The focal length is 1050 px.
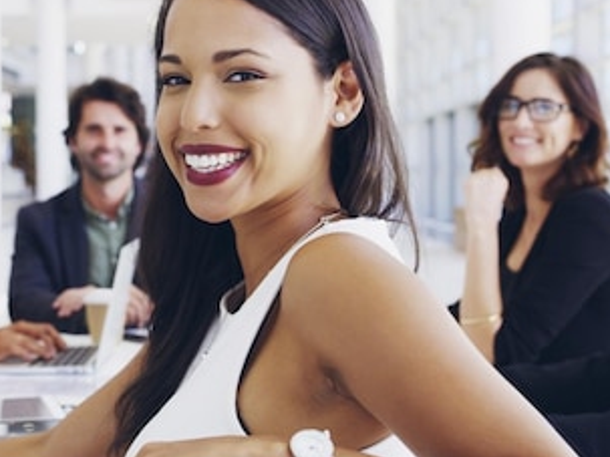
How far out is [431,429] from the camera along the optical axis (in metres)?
0.89

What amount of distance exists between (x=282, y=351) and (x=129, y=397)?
14.1 inches

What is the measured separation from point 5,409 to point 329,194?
87 centimetres

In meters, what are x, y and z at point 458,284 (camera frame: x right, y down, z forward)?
(1.27, 0.47, 8.92)

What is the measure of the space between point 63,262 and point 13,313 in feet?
0.86

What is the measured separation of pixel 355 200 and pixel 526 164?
1813 mm

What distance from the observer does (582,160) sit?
2.91m

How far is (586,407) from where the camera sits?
7.01ft

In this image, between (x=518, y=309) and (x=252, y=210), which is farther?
(x=518, y=309)

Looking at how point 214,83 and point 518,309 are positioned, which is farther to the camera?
point 518,309

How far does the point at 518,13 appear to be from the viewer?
771 cm

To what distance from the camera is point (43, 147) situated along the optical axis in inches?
659

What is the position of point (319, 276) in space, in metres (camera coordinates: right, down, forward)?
(0.01, 0.04, 0.96)

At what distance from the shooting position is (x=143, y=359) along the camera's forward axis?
1348 millimetres

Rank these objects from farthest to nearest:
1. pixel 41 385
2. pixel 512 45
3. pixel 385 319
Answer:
1. pixel 512 45
2. pixel 41 385
3. pixel 385 319

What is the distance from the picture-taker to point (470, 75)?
15672 mm

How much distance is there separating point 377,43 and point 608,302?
1698 millimetres

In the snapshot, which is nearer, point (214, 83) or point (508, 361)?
point (214, 83)

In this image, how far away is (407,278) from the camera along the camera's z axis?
0.94 metres

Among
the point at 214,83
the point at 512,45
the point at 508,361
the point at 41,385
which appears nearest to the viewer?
the point at 214,83

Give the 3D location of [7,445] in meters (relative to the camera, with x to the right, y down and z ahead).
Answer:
(-0.41, 0.30, 1.41)

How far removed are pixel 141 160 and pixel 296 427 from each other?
115 inches

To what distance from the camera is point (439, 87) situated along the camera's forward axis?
17986mm
